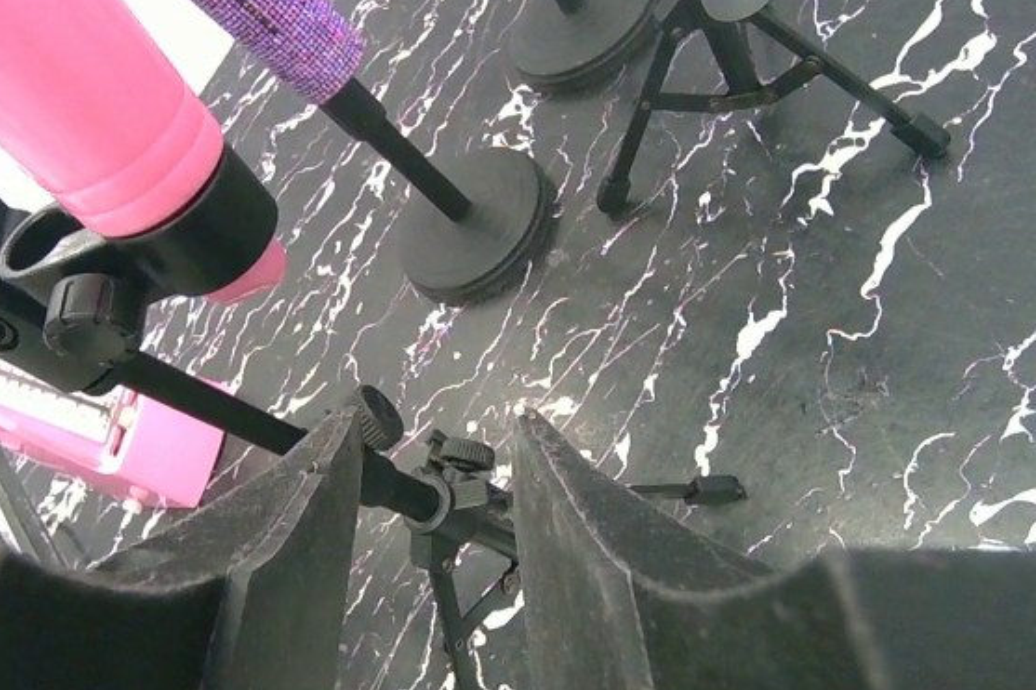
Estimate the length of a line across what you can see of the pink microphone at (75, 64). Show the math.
Physical size ≈ 3.1 cm
Edge pixels: (2, 145), (128, 7)
Size in pixels = √((128 − 2)² + (145 − 7)²) = 187 px
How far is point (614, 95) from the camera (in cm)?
45.2
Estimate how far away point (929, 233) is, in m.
0.307
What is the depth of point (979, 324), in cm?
28.1
